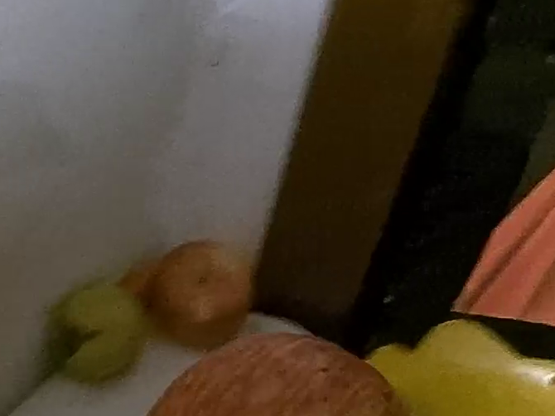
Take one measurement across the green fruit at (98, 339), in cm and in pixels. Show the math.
Actual span ≈ 5.9 cm
Edges: (98, 282), (98, 382)
Span in the image = 382 − 282 = 100 px
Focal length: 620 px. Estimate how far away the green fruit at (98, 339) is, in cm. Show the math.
Depth = focal length × actual span ÷ span in the image = 620 × 5.9 ÷ 100 = 36.6 cm
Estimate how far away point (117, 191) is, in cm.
35.5
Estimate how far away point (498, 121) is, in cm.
58.7
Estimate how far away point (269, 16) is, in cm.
37.6
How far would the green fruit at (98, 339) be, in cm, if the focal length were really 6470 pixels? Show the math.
Depth = focal length × actual span ÷ span in the image = 6470 × 5.9 ÷ 100 = 381.7 cm
